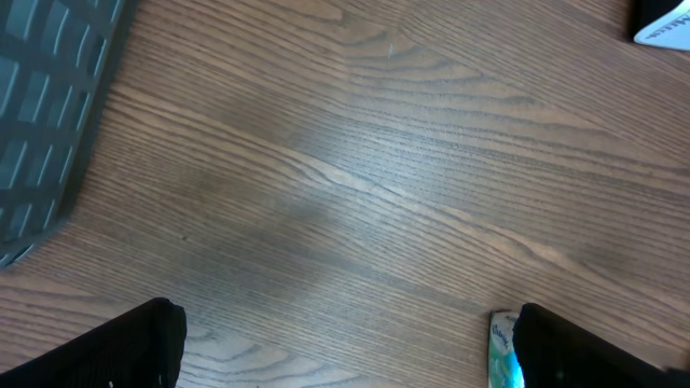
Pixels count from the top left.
TCP lateral offset to the small teal plastic packet (cm): 13 right
up-down alignment to the small teal plastic packet, tool frame (cm): 19 down
the small teal plastic packet along-axis offset from the fingertips (cm): 13
